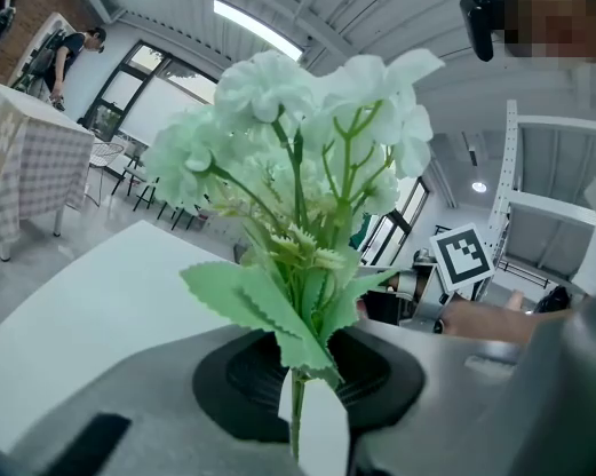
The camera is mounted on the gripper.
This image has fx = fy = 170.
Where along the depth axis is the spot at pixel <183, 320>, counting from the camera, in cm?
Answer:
Close to 22.5 centimeters.
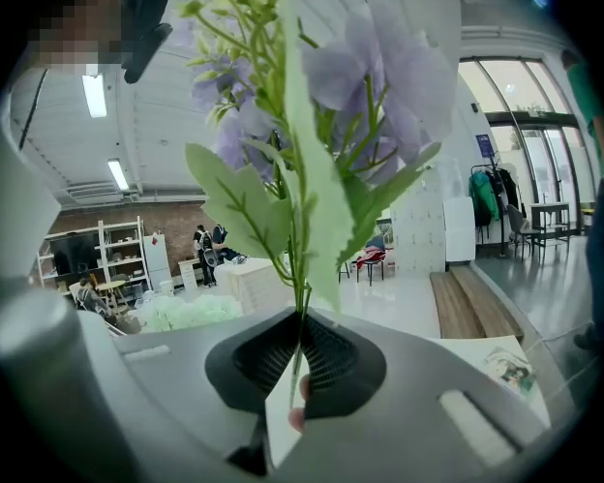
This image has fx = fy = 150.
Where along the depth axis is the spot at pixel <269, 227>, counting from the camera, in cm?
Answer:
Close to 9.7 centimeters.
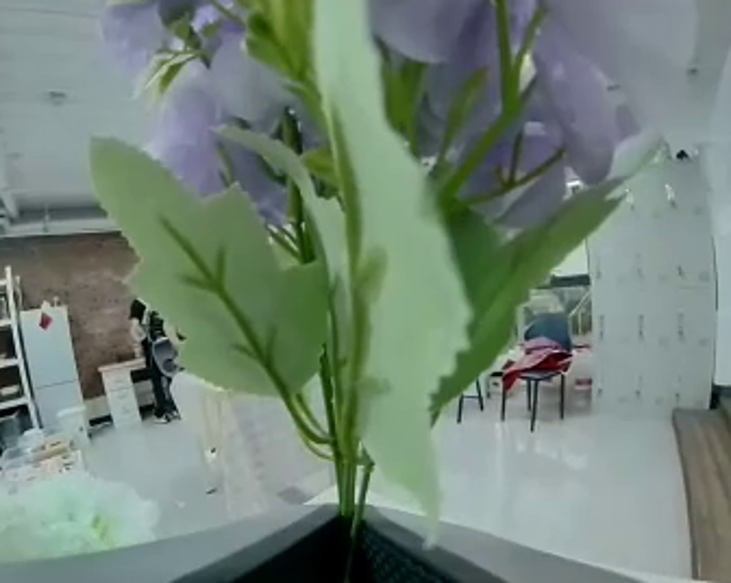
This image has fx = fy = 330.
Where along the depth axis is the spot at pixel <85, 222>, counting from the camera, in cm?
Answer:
Close to 321.9 centimeters.
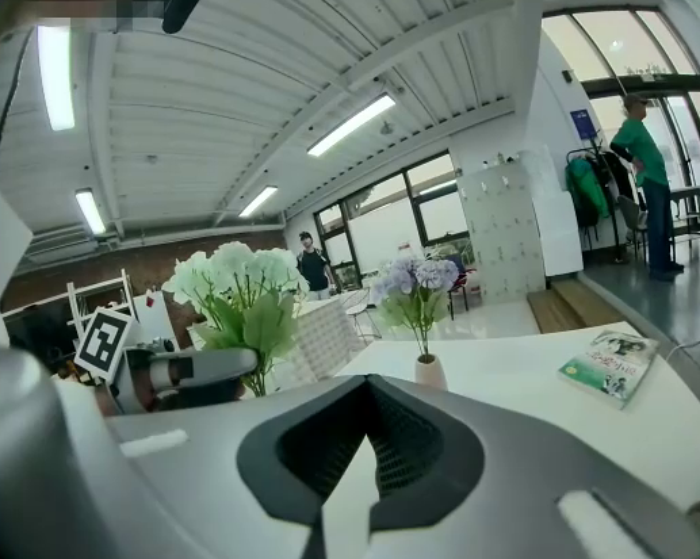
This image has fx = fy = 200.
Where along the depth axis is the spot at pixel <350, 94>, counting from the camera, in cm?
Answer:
Close to 162.0 centimeters.
